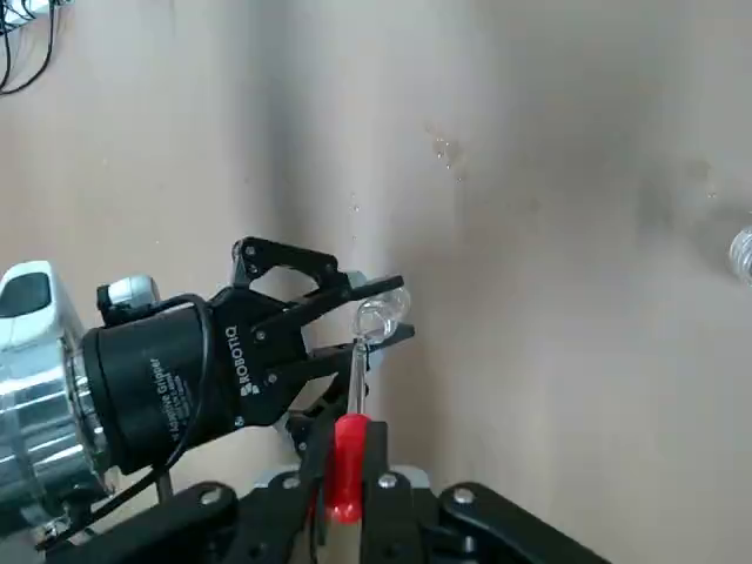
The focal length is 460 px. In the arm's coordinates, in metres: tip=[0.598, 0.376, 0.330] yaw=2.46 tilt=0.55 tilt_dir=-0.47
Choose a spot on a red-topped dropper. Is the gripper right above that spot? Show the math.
Red-topped dropper: pixel (347, 475)
Where the gripper would land: (547, 273)
Gap right in the image ≈ 0.013 m, ignoring height (the point only appears left of the landing spot because of the viewpoint)
Gap up in the image ≈ 0.005 m, ignoring height (the point only appears below the landing spot because of the viewpoint)
Image right, in the arm's axes = (cos(yaw), sin(yaw)) = (cos(2.46), sin(2.46)) = (-0.777, 0.630)
Image up, in the arm's axes = (-sin(yaw), cos(yaw)) = (-0.630, -0.777)
Move = gap right × image right + gap up × image up = 0.013 × (-0.777, 0.630) + 0.005 × (-0.630, -0.777) = (-0.013, 0.004) m
Target = tip + move = (0.598, 0.376) + (-0.013, 0.004) = (0.585, 0.380) m
Length of the move = √((-0.013)² + 0.004²) = 0.014 m
Lined up (within 0.02 m)? 0.014 < 0.02, so yes
